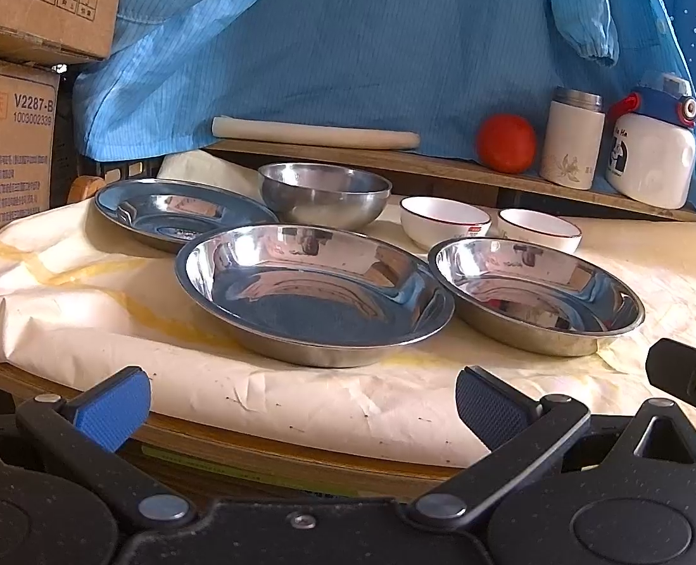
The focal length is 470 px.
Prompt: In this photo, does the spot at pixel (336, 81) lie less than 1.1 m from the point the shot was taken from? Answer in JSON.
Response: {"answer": true}

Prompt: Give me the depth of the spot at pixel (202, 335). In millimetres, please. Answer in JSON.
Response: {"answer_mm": 246}

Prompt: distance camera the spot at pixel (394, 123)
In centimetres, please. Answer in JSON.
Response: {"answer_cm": 54.9}

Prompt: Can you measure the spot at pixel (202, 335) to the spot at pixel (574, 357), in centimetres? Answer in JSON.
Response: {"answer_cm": 22.4}

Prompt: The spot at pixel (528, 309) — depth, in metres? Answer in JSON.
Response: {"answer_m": 0.325}

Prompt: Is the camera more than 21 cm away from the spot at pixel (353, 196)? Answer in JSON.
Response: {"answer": true}

